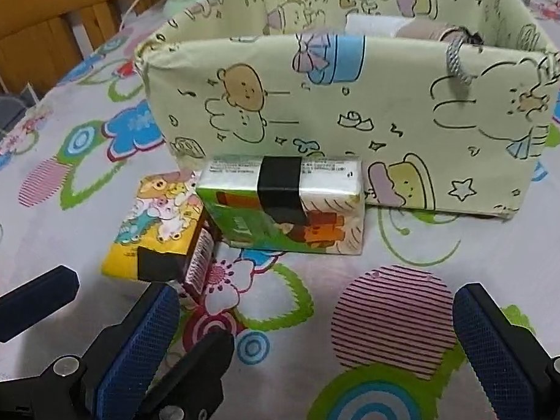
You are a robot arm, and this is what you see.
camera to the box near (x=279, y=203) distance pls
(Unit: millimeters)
156
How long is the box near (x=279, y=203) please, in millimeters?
70
